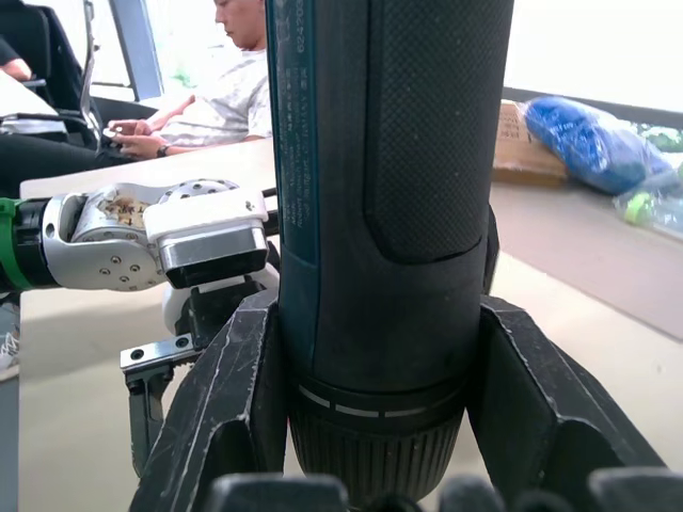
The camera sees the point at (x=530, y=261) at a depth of 375 millimetres.
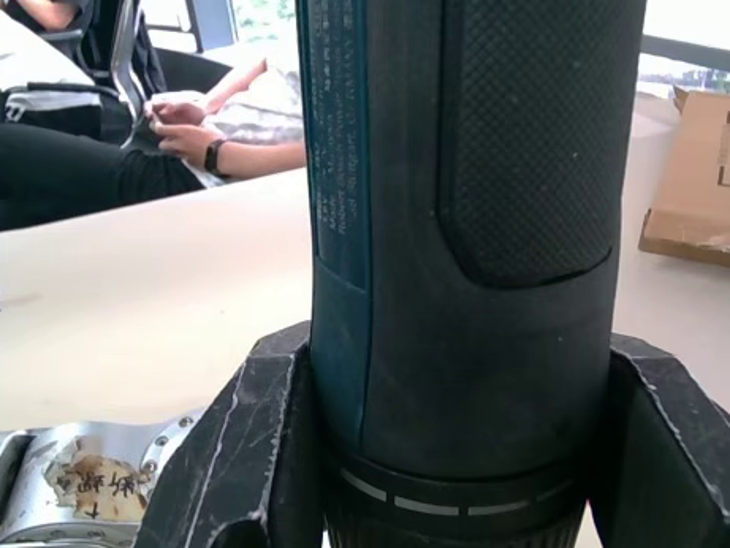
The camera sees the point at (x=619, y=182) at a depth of 64 millimetres.
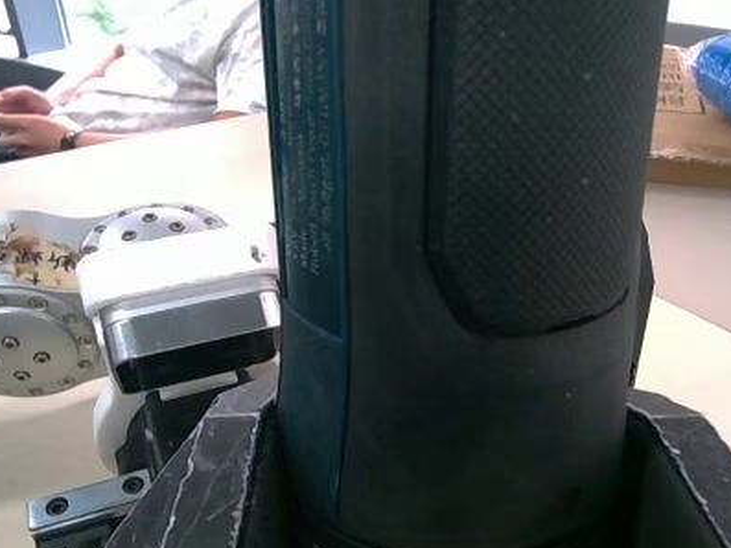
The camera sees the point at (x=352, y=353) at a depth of 65 millimetres.
